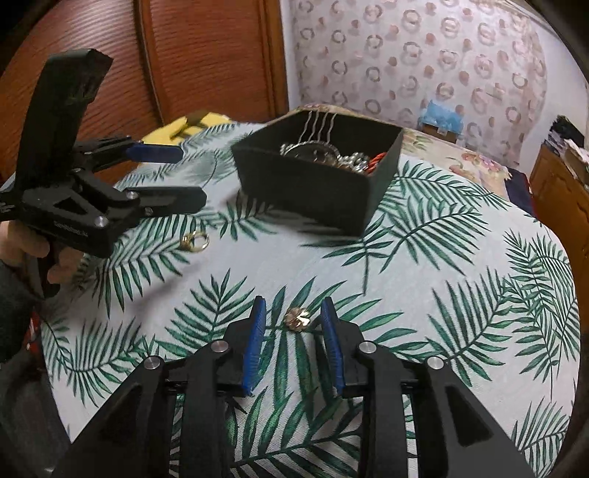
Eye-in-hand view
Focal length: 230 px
The surface at x=274, y=309 appears at a camera distance of 5.5 inches.
Of the surface at x=178, y=97 and the surface at x=254, y=85, the camera is farther from the surface at x=254, y=85.
The z-distance from the camera to the surface at x=472, y=289 is 5.1 inches.
